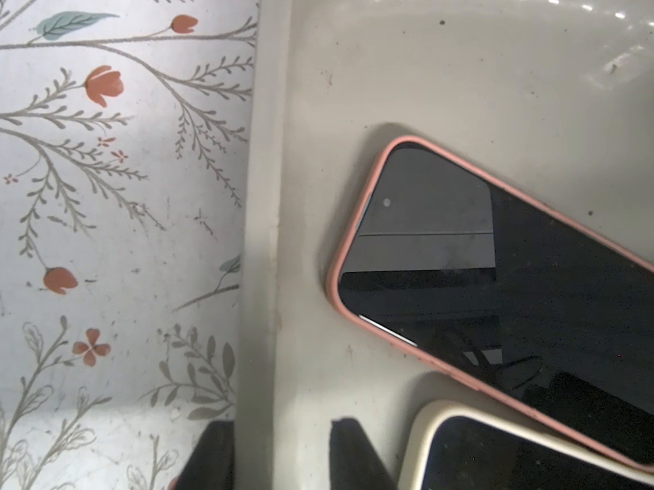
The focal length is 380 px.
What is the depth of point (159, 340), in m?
0.144
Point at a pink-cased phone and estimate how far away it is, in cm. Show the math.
Location: (511, 295)
Opposite edges: (480, 389), (572, 223)
Apparent size = √((572 − 480)² + (389 − 223)²) = 190 px
Physical size ≈ 6.8 cm
Depth = focal length × physical size / apparent size = 380 × 6.8 / 190 = 13.6 cm
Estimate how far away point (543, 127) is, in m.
0.155
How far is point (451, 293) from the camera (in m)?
0.140
